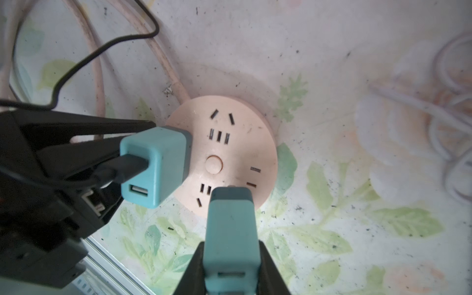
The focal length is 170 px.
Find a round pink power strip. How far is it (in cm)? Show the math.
Position in the image: (242, 148)
Opposite edges: (190, 158), (276, 147)
Span in pixels = sqrt((276 - 190)^2 + (158 - 147)^2) = 87 px
Actual span: about 6.7 cm
Distance from the camera = focal length * actual span / span in pixels = 170 * 6.7 / 87 = 13.1 cm
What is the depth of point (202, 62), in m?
0.141
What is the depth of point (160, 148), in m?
0.096
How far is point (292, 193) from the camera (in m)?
0.157
